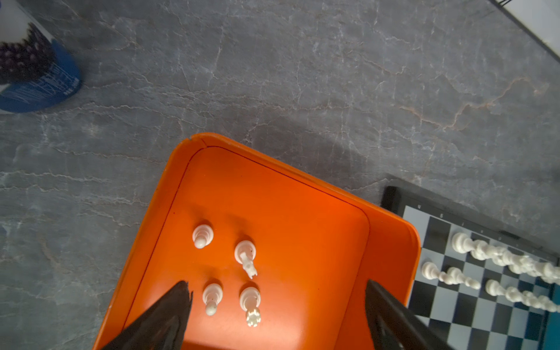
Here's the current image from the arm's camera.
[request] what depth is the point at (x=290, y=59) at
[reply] 7.1 inches.
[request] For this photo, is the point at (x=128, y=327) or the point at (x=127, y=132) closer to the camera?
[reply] The point at (x=128, y=327).
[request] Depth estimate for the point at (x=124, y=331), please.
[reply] 2.5 inches.
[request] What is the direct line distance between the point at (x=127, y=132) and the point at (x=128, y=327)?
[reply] 5.2 inches.
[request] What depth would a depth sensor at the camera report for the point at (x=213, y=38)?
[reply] 6.5 inches.
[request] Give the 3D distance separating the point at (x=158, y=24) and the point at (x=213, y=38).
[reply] 1.6 inches.
